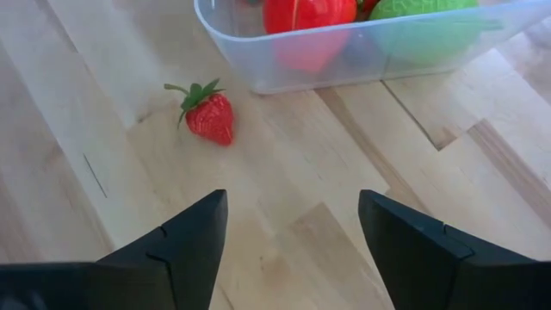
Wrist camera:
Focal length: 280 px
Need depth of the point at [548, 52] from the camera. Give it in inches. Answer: around 8 in
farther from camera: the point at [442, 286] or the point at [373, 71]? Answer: the point at [373, 71]
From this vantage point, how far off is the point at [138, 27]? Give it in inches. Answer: around 9 in
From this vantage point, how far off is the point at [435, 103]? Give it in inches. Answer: around 8 in
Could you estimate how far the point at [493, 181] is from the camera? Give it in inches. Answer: around 8 in
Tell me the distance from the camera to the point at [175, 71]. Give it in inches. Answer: around 8 in
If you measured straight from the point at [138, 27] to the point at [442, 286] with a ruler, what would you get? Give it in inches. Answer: around 10 in
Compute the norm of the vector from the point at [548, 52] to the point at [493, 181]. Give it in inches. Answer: around 4 in
